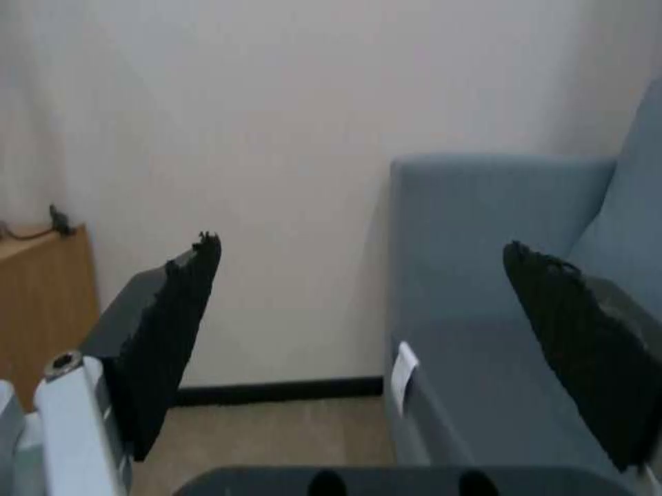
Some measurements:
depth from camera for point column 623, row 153 76.2cm
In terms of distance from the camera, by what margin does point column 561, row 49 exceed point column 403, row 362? 24.6cm
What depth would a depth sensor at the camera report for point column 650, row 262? 60.6cm
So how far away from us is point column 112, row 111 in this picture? 85.1cm
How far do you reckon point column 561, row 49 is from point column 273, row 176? 82.3cm
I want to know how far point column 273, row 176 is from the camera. 91.4cm
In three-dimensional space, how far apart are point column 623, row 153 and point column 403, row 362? 62.8cm
